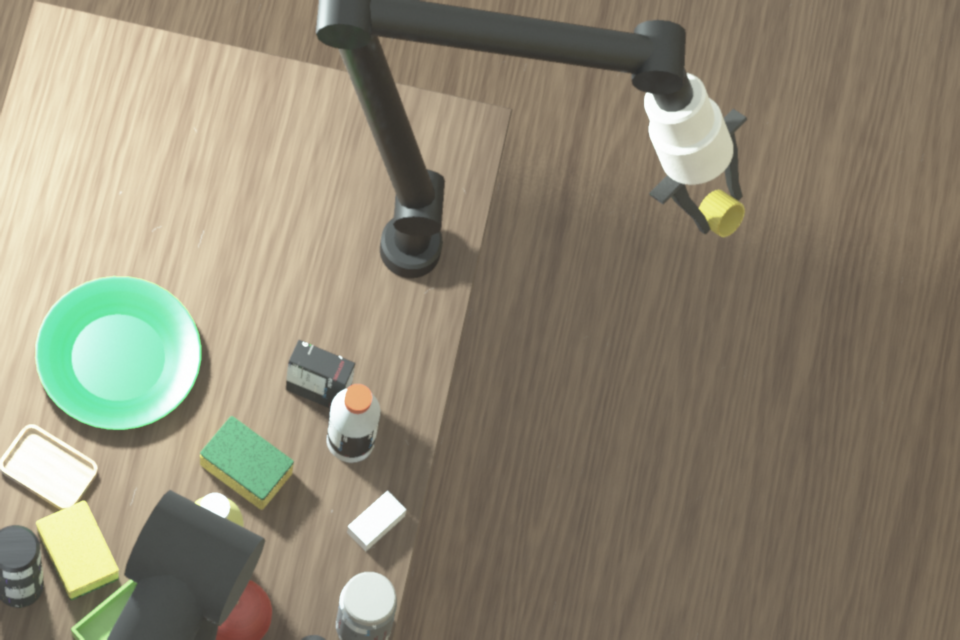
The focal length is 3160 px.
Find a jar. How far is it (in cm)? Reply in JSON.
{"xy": [366, 608], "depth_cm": 336.5}
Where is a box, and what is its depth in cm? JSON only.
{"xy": [376, 521], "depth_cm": 349.5}
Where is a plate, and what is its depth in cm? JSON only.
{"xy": [118, 352], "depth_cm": 356.1}
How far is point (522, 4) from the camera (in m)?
4.668
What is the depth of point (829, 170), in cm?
461.3
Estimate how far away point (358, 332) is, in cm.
360.3
